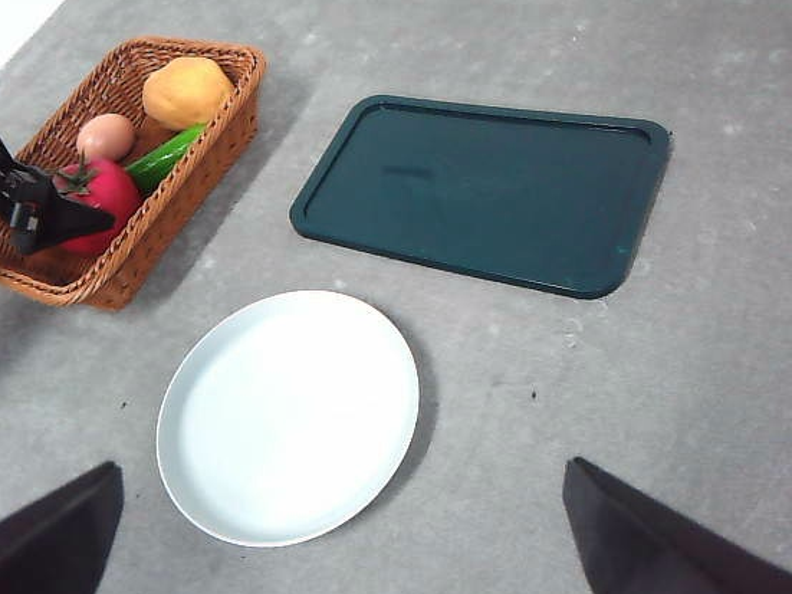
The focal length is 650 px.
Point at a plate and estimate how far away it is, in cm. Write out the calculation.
Location: (289, 413)
Edges: (188, 517), (386, 319)
Apparent size = √((386 - 188)² + (517 - 319)²) = 280 px
Real size ≈ 18.5 cm
Depth = focal length × real size / apparent size = 650 × 18.5 / 280 = 42.9 cm
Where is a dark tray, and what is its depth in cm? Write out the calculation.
Location: (522, 197)
Edges: (327, 149), (646, 216)
Apparent size = √((646 - 327)² + (216 - 149)²) = 326 px
Real size ≈ 26.8 cm
Depth = focal length × real size / apparent size = 650 × 26.8 / 326 = 53.4 cm
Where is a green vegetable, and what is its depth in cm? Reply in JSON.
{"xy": [148, 171], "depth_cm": 58.0}
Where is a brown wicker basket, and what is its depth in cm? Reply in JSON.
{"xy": [120, 85], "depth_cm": 65.7}
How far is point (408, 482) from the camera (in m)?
0.40
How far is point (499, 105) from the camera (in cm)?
55.5
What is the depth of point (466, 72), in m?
0.59
